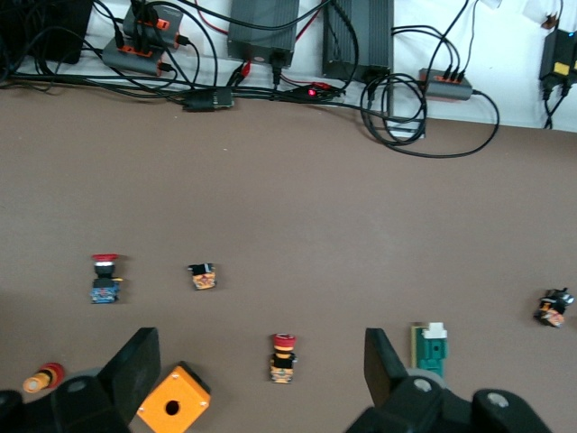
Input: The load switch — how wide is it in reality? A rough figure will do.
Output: 61 millimetres
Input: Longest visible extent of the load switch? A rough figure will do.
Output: 85 millimetres
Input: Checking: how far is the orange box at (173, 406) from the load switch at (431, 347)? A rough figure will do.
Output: 424 millimetres
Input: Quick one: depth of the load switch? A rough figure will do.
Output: 590 millimetres
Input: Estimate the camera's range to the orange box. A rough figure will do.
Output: 514 millimetres
